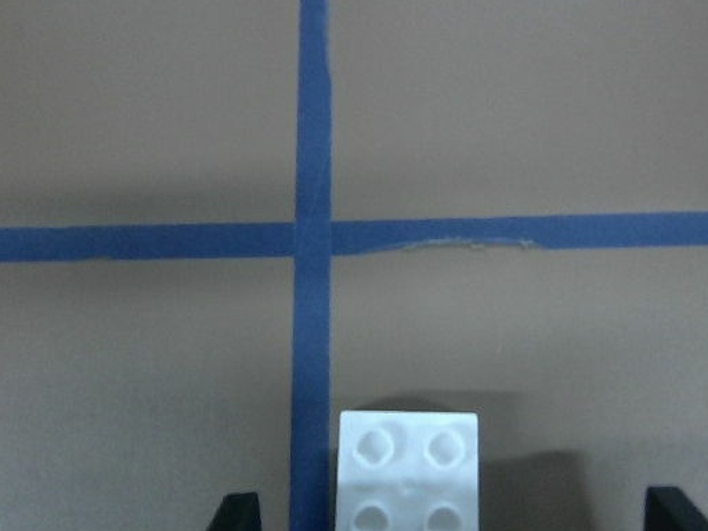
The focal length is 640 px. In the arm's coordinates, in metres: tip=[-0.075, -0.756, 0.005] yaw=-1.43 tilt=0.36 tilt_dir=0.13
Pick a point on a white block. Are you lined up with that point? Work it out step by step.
White block: at (405, 465)
Going straight down, the gripper lands at: (449, 504)
Offset right in the picture ≈ -0.011 m
Offset up in the picture ≈ 0.011 m
Picture right, in the arm's axes = (cos(yaw), sin(yaw)) = (cos(-1.43), sin(-1.43)) = (0.140, -0.990)
Picture up, in the arm's axes = (-sin(yaw), cos(yaw)) = (0.990, 0.140)
Move = offset right * picture right + offset up * picture up = -0.011 * (0.140, -0.990) + 0.011 * (0.990, 0.140) = (0.009, 0.012) m
New position = tip + move = (-0.075, -0.756) + (0.009, 0.012) = (-0.066, -0.744) m
Length of the move = sqrt(0.009^2 + 0.012^2) = 0.015 m
Lined up (within 0.02 m)? 0.015 < 0.02, so yes
